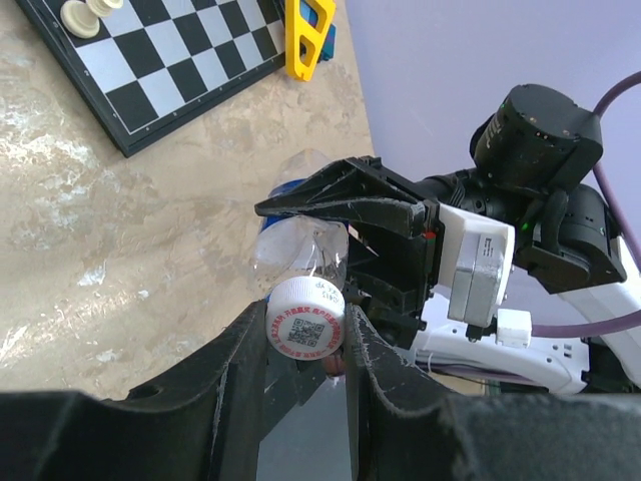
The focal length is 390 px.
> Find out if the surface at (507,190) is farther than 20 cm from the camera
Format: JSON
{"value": true}
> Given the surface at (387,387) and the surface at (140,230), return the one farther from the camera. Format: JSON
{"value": "surface at (140,230)"}
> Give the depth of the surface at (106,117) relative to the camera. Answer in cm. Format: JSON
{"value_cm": 31.6}
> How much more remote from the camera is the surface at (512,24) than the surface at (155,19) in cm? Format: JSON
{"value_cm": 24.5}
